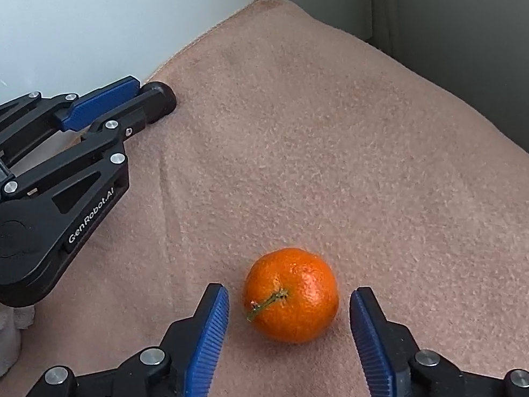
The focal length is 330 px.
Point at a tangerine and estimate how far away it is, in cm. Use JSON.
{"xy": [291, 294], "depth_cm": 11.2}
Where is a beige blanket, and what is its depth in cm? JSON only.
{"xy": [444, 194], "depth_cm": 14.1}
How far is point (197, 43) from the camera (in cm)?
21.6
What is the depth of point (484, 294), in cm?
12.0
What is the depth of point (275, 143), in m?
0.17
